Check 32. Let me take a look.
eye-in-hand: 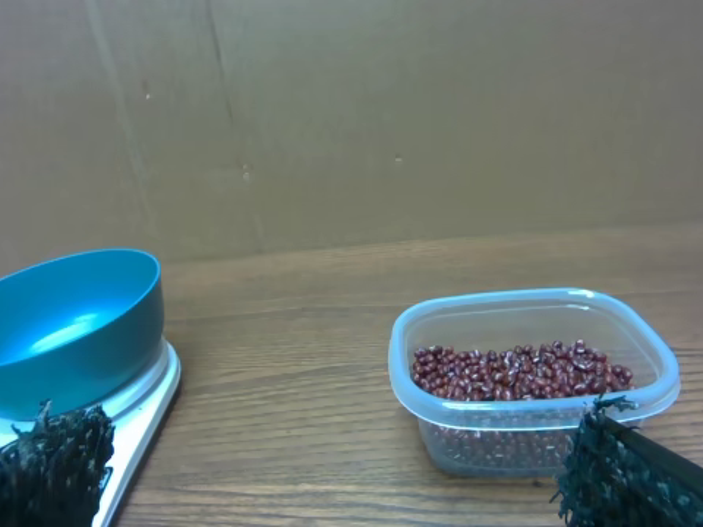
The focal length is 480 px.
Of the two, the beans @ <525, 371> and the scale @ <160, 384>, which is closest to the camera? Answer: beans
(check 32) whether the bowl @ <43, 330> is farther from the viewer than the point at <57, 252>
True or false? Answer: false
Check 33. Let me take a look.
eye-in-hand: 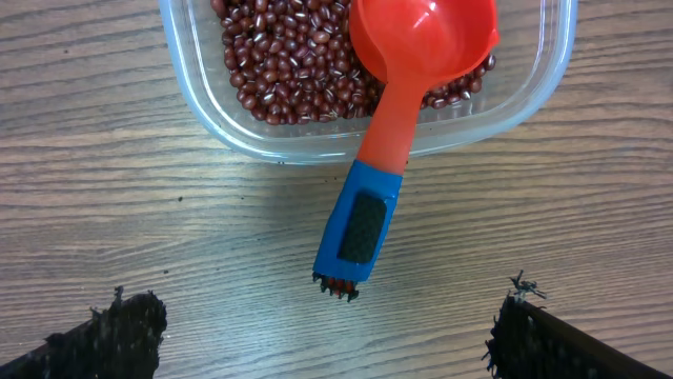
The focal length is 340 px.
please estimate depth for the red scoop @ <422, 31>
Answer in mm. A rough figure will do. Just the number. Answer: 142
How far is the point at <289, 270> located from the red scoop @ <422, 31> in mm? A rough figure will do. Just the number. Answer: 164
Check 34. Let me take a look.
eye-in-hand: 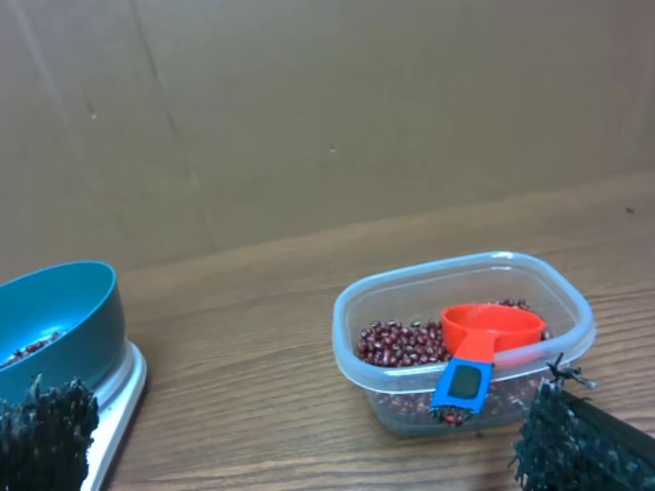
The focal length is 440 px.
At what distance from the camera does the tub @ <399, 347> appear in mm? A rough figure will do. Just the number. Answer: 331
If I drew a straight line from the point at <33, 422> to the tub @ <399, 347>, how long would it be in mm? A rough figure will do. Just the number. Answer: 283
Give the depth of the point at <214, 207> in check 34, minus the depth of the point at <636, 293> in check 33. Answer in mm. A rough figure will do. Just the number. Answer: 358
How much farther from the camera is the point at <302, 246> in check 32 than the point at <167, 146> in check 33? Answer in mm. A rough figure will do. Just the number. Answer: 437
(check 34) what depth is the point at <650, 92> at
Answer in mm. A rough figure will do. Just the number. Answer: 562
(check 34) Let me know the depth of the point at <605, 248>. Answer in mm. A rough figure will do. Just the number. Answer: 455
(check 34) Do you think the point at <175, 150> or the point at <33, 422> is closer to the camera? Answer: point at <33, 422>
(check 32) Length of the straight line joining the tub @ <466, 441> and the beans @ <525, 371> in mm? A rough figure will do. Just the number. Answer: 74
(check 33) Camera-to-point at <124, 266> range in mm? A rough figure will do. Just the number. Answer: 220
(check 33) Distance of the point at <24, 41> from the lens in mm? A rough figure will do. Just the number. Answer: 186
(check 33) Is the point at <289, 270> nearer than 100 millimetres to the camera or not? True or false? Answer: false
